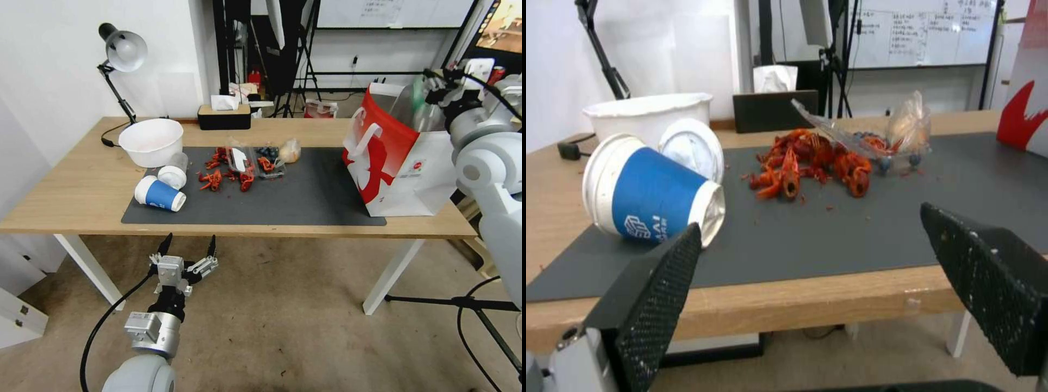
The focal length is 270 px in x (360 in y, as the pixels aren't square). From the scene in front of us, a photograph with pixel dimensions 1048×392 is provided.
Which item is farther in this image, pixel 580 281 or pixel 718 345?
pixel 718 345

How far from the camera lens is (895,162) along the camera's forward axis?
1.421 ft

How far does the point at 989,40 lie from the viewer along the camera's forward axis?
2.533 meters

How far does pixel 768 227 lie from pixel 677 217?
0.339 feet

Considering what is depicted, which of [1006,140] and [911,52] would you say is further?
[911,52]

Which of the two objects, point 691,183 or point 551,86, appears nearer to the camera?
point 691,183

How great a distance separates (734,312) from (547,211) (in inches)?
13.68

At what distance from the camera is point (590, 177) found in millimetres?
265

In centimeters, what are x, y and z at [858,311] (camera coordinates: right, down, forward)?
(6.2, 7.2, 22.5)

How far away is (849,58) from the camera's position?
7.984 feet

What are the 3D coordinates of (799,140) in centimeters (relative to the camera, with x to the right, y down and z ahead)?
(2.6, -8.4, 51.5)

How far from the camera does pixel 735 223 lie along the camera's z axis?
12.84 inches

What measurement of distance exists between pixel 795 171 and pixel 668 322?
300 mm

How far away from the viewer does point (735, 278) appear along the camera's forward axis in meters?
0.248

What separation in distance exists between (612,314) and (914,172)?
1.520 ft

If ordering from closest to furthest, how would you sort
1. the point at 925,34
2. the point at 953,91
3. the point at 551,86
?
1. the point at 551,86
2. the point at 925,34
3. the point at 953,91

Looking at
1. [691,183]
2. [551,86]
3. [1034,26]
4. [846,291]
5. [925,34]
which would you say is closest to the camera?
[846,291]

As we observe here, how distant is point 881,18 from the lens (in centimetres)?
236.0

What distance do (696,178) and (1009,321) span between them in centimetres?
27.1

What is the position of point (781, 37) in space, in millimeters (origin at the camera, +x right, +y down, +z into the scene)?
(-49, -1153, 2519)

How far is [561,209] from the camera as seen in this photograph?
1.260ft

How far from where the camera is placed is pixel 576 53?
0.722 meters

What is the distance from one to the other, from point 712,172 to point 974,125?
70.7cm
